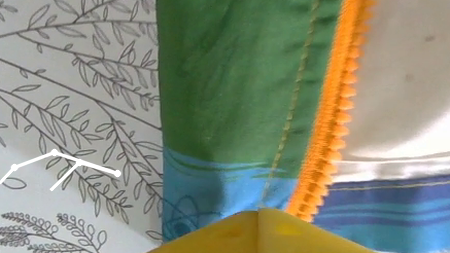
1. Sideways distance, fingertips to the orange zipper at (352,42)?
right by 2.4 cm
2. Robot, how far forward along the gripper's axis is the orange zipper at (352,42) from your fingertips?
2.8 cm
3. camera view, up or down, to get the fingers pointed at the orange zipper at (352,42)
up
